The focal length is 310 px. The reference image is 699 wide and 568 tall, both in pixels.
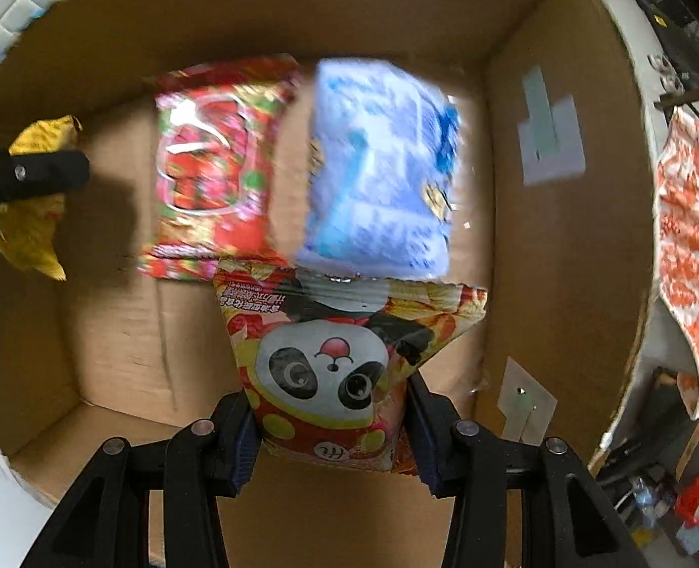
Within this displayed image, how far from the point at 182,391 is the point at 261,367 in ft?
0.469

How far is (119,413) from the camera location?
7.20 inches

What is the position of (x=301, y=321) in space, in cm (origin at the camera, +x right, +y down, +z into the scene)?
(-1.3, 1.0, 8.2)

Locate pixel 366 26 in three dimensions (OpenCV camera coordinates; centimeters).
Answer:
(1.0, -12.2, 11.0)

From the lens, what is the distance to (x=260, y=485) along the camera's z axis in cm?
14.5

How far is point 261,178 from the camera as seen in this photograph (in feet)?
0.438

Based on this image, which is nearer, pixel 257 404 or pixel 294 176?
pixel 257 404

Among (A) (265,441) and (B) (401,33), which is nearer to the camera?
(A) (265,441)

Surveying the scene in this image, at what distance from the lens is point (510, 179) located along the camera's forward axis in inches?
5.15

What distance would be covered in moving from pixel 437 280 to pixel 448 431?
2.61 inches

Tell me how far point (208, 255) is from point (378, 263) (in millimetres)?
81

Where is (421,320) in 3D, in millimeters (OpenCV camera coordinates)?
(18, 9, 76)

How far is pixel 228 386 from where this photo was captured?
6.96 inches

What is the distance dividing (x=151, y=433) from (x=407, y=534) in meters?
0.181

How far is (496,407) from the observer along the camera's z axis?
0.468ft

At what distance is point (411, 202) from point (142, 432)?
0.753 feet

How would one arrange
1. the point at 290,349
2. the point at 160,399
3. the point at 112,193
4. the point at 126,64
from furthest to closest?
the point at 160,399 > the point at 112,193 > the point at 126,64 > the point at 290,349

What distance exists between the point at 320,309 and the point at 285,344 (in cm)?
1.3

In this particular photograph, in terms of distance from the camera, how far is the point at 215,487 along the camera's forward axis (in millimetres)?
59

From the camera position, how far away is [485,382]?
15.8 centimetres

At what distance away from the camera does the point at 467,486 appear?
5.5 cm

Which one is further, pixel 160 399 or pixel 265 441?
pixel 160 399

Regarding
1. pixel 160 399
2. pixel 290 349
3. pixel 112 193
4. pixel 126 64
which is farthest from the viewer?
pixel 160 399
